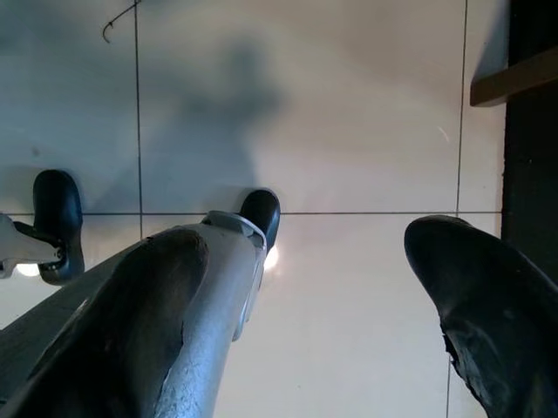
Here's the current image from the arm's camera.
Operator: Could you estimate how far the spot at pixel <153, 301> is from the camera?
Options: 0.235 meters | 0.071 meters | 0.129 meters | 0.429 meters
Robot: 0.071 meters
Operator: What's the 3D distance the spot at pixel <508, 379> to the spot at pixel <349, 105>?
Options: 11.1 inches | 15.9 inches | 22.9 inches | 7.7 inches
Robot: 22.9 inches
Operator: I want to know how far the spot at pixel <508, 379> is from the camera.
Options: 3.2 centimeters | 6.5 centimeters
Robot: 6.5 centimeters
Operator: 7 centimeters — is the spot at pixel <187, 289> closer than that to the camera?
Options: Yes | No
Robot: No
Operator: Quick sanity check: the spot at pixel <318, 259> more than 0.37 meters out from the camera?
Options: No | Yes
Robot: Yes
